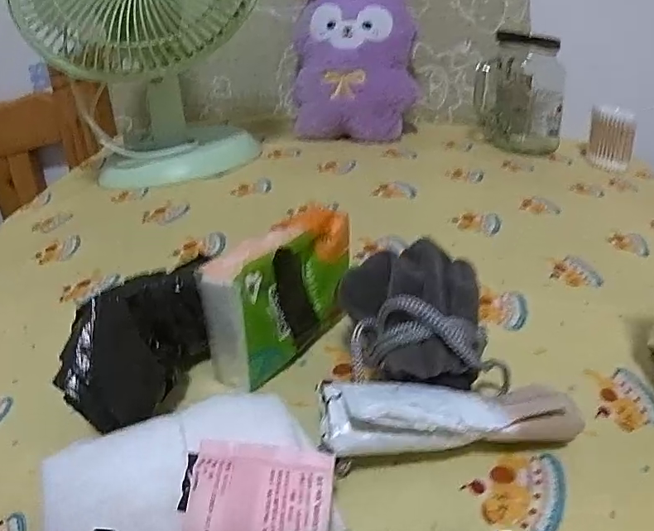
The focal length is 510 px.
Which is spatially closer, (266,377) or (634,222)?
(266,377)

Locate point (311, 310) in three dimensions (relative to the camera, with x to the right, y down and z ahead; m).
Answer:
(-0.007, 0.019, 0.220)

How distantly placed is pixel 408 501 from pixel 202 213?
287 mm

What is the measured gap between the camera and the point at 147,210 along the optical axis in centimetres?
40.2

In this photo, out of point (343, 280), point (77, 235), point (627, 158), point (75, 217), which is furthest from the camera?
point (627, 158)

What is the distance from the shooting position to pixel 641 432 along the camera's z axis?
0.568ft

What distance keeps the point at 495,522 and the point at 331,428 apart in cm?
6.2

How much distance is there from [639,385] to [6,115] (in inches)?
32.09

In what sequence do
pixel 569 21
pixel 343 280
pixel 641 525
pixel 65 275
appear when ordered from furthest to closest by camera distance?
pixel 569 21 → pixel 65 275 → pixel 343 280 → pixel 641 525

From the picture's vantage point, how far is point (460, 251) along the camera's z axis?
312mm

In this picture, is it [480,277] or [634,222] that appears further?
[634,222]

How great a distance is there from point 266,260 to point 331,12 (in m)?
0.456

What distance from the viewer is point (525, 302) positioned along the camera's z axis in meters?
0.259

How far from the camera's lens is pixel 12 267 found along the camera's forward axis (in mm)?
332

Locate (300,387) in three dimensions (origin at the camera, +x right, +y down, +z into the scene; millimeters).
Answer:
(-11, 50, 203)

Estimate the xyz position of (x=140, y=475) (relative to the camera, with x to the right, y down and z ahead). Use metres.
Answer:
(-0.055, 0.059, 0.133)

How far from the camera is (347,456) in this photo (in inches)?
6.36

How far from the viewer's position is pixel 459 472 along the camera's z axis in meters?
0.160

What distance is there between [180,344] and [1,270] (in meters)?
0.226

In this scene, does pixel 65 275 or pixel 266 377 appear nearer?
pixel 266 377

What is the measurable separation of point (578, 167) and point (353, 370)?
434 mm

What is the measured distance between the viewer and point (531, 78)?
0.503 metres

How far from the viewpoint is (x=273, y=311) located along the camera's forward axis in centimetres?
19.9
